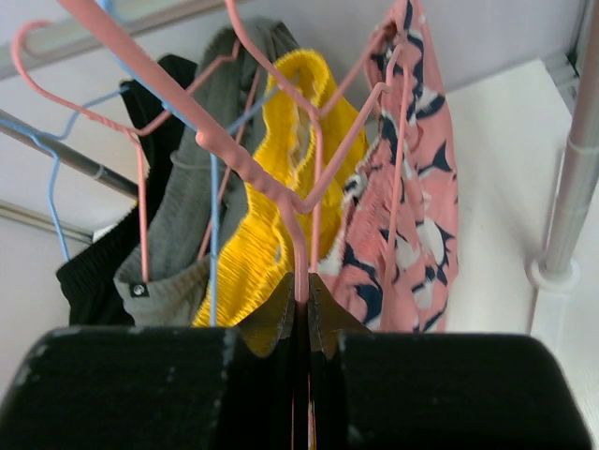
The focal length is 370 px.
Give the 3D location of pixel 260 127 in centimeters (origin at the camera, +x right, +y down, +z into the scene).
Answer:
(-5.5, -12.3, 39.3)

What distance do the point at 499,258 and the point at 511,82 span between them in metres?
0.324

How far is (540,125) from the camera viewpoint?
570mm

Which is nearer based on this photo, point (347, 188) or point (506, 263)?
point (347, 188)

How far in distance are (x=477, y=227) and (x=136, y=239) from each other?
489mm

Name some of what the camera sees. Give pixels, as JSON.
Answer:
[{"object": "bare pink hanger", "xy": [243, 172]}]

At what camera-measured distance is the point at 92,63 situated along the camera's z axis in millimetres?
506

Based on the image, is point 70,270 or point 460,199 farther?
point 460,199

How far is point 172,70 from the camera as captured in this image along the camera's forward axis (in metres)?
0.461

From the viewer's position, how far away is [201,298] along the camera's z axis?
358 millimetres

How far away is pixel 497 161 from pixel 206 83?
0.471 meters

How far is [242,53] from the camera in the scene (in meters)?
0.385

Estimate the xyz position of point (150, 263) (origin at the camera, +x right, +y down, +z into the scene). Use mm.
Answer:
(-161, 25, 355)

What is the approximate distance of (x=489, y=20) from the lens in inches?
20.60

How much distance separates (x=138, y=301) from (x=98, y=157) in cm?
52.4

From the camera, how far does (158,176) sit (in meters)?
0.395

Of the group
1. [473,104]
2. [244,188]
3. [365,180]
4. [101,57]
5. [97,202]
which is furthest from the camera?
[97,202]

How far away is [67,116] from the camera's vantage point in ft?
1.945
